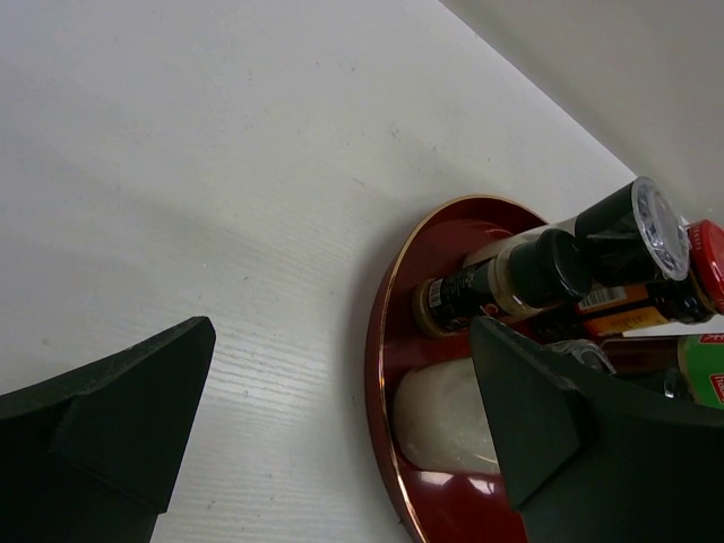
I'd like the real length of the jar @ (539, 274), please. Answer in millimeters. Reply in plain English.
107 millimetres, roughly.

To grasp the jar @ (539, 274), what opening width is needed? Answer in millimeters. Reply in plain English.
Around 37 millimetres across.

What's the z-distance of the round red tray from the camera? Answer in millimeters. Reply in plain English.
About 265 millimetres from the camera.

